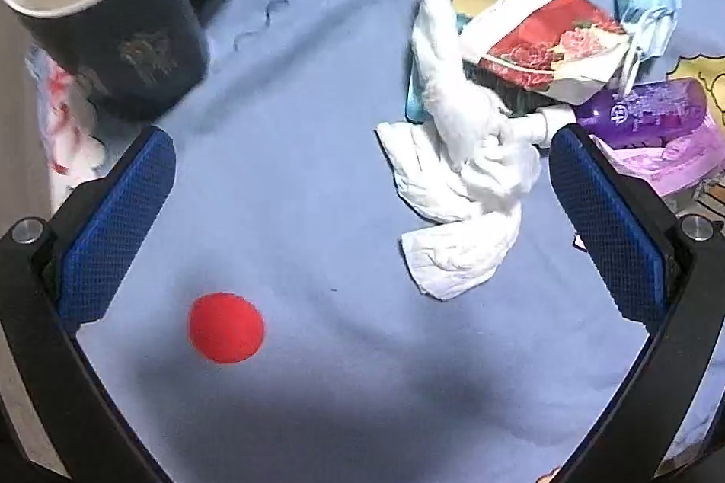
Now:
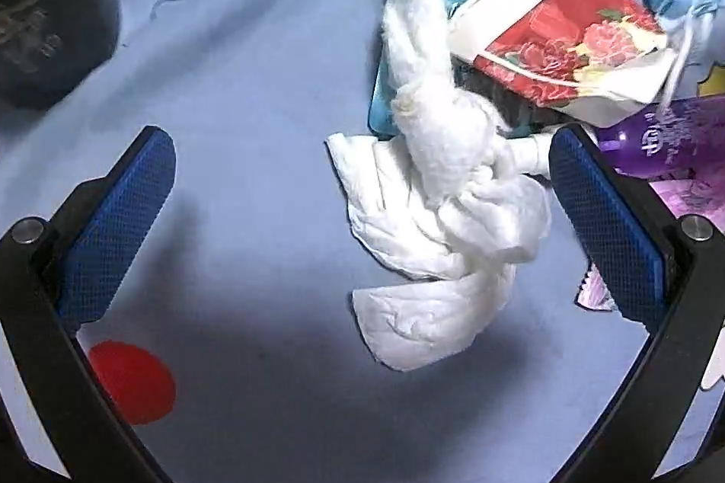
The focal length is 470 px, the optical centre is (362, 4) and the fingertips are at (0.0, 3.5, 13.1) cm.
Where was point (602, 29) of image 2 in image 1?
[574, 34]
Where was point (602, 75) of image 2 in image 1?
[572, 65]
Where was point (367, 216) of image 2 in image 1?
[409, 180]
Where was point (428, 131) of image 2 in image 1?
[448, 111]
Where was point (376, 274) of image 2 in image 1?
[418, 223]
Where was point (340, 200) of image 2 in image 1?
[388, 170]
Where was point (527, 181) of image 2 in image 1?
[523, 145]
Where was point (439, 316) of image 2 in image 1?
[467, 248]
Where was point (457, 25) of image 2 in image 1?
[465, 38]
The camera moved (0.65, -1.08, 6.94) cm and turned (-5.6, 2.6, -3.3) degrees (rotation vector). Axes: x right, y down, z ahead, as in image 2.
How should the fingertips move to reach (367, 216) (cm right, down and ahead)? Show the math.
Same point in image 1: (409, 180)
Lens distortion: large, but it has little effect on this depth
Corrected for the turn = (409, 180) rotated by (5.6, -2.6, 3.3) degrees = (378, 131)
Shift in y = 131 - 216 = -85 px
Pixels from centre = 131 - 4 = 127 px
Depth = (focal length * move down - pixels from centre * move ahead) / shift = (470 * (-1.08) - 127 * 6.94) / (-85) = (-507.6 - 881.38) / (-85) = -1388.98 / (-85) = 16.3 cm
Right of the camera: about 0.2 cm
Down from the camera: about 8.0 cm
From the fingertips = (right, down, depth) - fingertips = (0.2, 8.0, 16.3) - (0.0, 3.5, 13.1) = (0.2, 4.5, 3.2) cm
Would closing now pinch that exact spot? no
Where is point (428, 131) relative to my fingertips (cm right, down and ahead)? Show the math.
Same point in image 1: (448, 111)
Lens distortion: small
Corrected for the turn = (448, 111) rotated by (5.6, -2.6, 3.3) degrees = (420, 67)
Shift in y = 67 - 131 = -64 px
Pixels from centre = 67 - 4 = 63 px
Depth = (focal length * move down - pixels from centre * move ahead) / shift = (470 * (-1.08) - 63 * 6.94) / (-64) = (-507.6 - 437.22) / (-64) = -944.82 / (-64) = 14.8 cm
Right of the camera: about 2.2 cm
Down from the camera: about 4.1 cm
From the fingertips = (right, down, depth) - fingertips = (2.2, 4.1, 14.8) - (0.0, 3.5, 13.1) = (2.2, 0.6, 1.7) cm
Would closing now pinch that exact spot? maybe
